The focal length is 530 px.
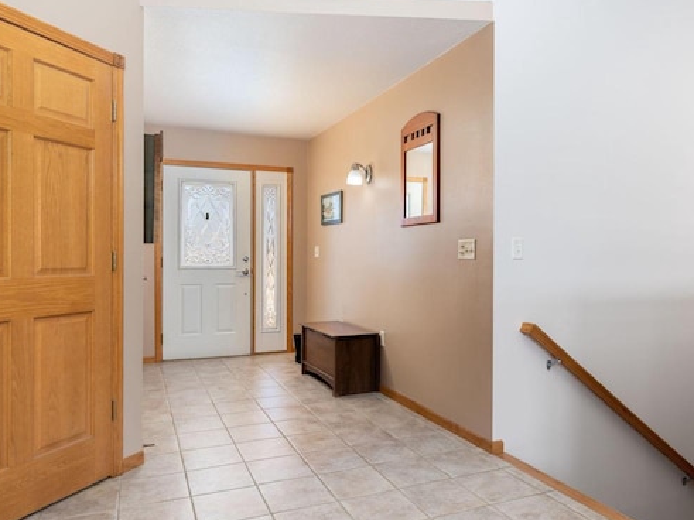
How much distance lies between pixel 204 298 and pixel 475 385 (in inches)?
134

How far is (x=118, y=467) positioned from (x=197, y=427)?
30.6 inches

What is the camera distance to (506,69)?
2.97 m

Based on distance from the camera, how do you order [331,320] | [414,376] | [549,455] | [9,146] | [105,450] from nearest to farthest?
[9,146] < [105,450] < [549,455] < [414,376] < [331,320]

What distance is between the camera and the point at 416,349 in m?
3.77

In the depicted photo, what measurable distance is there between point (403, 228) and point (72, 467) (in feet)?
8.29

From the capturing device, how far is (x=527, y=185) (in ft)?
9.97

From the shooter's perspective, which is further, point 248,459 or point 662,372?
point 662,372

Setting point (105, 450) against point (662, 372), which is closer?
point (105, 450)

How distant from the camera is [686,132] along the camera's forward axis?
11.5ft

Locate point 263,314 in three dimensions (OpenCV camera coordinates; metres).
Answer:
(-0.91, 0.60, 5.91)

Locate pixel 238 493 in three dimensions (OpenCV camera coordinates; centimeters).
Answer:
(-50, 107, 247)

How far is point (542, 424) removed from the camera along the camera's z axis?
3.10m

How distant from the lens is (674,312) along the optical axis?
3505mm

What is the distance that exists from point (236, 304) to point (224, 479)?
3247mm

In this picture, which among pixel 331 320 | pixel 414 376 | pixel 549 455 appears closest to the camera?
pixel 549 455

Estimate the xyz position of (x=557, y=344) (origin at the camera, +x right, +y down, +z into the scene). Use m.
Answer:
(1.26, 0.50, 3.15)

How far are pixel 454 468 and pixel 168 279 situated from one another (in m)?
3.77

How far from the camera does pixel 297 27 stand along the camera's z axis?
306 cm

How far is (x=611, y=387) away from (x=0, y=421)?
327 centimetres

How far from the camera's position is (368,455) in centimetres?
293

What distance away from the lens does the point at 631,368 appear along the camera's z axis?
11.2ft

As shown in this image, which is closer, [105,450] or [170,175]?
[105,450]
